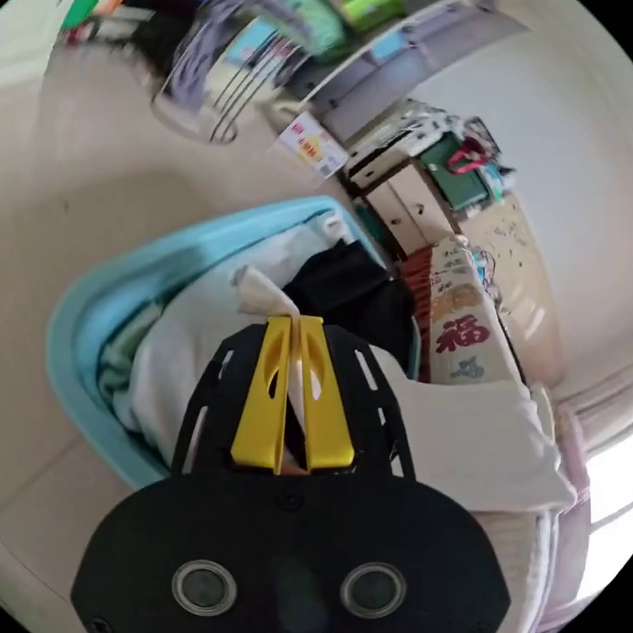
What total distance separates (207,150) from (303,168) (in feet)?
3.126

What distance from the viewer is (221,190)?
84.0 cm

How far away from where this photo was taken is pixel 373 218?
205.7 centimetres

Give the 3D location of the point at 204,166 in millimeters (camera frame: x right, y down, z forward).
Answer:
(-463, -643, 812)

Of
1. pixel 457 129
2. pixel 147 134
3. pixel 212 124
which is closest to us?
pixel 147 134

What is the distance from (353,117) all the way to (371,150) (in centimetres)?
90.6

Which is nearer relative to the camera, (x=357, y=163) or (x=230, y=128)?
(x=230, y=128)

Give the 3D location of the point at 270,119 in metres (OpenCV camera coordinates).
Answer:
(-0.347, -1.651, 1.547)

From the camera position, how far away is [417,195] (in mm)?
1788

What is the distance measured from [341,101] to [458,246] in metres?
2.273

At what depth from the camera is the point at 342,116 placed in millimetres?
2255

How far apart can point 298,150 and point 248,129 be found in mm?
535

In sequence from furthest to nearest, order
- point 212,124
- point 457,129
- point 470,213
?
point 470,213 > point 457,129 > point 212,124

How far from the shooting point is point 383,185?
1886 millimetres

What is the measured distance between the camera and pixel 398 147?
1723 mm

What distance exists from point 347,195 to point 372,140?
22.93 inches

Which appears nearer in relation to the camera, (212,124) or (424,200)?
(212,124)

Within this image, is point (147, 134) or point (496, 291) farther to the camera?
point (496, 291)

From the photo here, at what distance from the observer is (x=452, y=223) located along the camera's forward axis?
6.041 ft

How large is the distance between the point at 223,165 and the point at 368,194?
1.473 meters

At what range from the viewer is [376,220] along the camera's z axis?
2.052 metres

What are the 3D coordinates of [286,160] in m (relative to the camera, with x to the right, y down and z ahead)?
(-0.192, -1.115, 1.462)

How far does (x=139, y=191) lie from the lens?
1.774 feet
